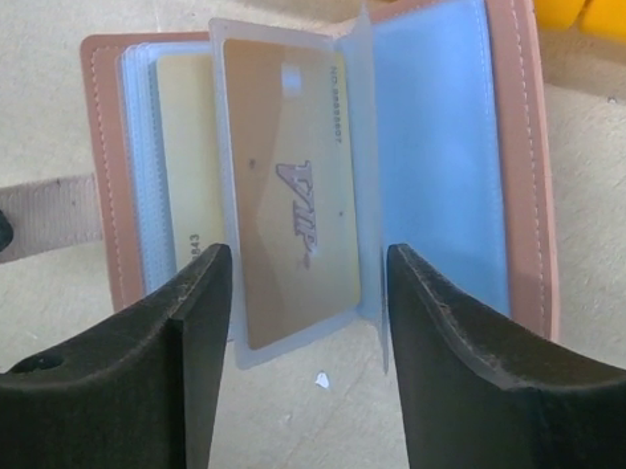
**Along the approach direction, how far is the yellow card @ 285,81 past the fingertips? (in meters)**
roughly 0.045 meters

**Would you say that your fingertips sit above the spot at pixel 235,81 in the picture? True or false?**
false

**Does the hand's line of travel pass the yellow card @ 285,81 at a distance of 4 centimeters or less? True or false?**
true

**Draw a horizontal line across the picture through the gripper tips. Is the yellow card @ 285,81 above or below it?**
above

